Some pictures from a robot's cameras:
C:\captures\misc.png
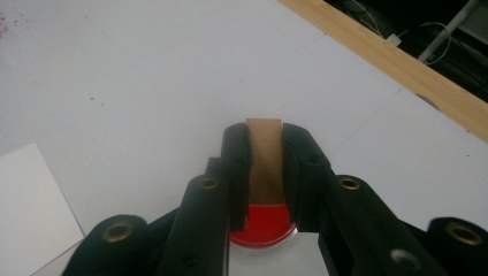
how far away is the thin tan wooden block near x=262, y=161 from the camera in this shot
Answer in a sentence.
The range from the camera to the thin tan wooden block near x=262, y=161 is 10 centimetres.
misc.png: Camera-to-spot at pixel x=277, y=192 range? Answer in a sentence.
From where the picture was taken, the spot at pixel x=277, y=192 is about 10 centimetres away.
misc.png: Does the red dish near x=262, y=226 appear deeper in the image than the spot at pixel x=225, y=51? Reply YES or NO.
NO
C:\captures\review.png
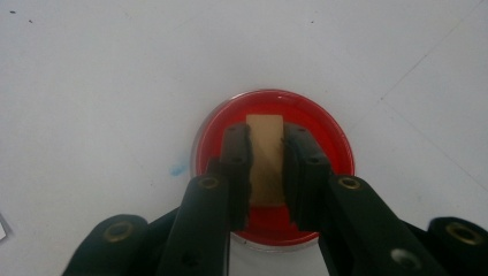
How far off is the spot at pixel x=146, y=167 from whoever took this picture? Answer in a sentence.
The distance from the camera to the spot at pixel x=146, y=167 is 13 centimetres.
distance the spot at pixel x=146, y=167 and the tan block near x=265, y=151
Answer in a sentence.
The real-world distance between the spot at pixel x=146, y=167 and the tan block near x=265, y=151 is approximately 7 centimetres.
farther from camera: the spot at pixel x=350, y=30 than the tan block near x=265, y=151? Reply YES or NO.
YES
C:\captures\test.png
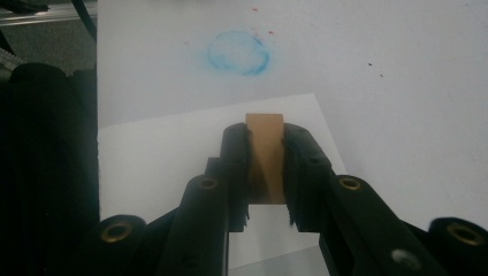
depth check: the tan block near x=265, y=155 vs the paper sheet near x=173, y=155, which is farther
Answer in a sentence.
Between the tan block near x=265, y=155 and the paper sheet near x=173, y=155, the object deeper in the scene is the paper sheet.
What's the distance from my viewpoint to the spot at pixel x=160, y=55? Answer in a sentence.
Measured from the camera, the spot at pixel x=160, y=55 is 19 centimetres away.
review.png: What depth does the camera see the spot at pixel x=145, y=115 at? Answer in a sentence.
The distance between the lens and the spot at pixel x=145, y=115 is 14 centimetres.
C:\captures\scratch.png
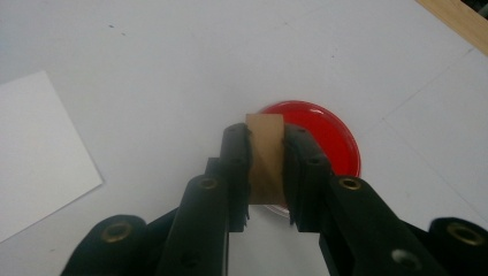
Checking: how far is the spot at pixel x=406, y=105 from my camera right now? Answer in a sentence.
Along the camera's viewing axis, the spot at pixel x=406, y=105 is 21 centimetres out.
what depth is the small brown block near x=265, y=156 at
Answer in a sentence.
The distance between the camera and the small brown block near x=265, y=156 comes out to 10 centimetres.
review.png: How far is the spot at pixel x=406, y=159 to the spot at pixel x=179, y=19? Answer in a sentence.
The spot at pixel x=406, y=159 and the spot at pixel x=179, y=19 are 16 centimetres apart.
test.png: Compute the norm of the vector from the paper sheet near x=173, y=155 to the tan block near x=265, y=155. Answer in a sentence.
The 3D distance between the paper sheet near x=173, y=155 and the tan block near x=265, y=155 comes to 8 centimetres.
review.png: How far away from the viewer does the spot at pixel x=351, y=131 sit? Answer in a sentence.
In camera coordinates, the spot at pixel x=351, y=131 has a depth of 14 centimetres.
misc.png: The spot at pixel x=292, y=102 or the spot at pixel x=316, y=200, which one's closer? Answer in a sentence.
When the spot at pixel x=316, y=200 and the spot at pixel x=292, y=102 are compared by distance to the camera, the closer is the spot at pixel x=316, y=200.
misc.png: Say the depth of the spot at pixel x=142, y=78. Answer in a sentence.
Looking through the camera, the spot at pixel x=142, y=78 is about 26 centimetres away.
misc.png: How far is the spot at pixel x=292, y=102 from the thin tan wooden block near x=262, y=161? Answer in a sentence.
In the real scene, the spot at pixel x=292, y=102 and the thin tan wooden block near x=262, y=161 are separated by 18 centimetres, point to point.
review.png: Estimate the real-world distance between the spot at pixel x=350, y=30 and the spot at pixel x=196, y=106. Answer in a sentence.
The spot at pixel x=350, y=30 and the spot at pixel x=196, y=106 sit about 12 centimetres from each other.
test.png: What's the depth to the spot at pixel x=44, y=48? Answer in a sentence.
The estimated depth of the spot at pixel x=44, y=48 from the camera is 95 centimetres.
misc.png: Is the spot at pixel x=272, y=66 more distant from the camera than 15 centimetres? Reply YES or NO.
YES
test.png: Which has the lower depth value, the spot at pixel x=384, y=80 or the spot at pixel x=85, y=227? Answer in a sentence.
Looking at the spot at pixel x=384, y=80 and the spot at pixel x=85, y=227, the camera sits closer to the spot at pixel x=85, y=227.
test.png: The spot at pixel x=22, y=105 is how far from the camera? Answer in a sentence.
Measured from the camera, the spot at pixel x=22, y=105 is 18 centimetres away.
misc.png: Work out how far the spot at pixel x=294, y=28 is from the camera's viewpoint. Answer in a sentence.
The depth of the spot at pixel x=294, y=28 is 34 centimetres.
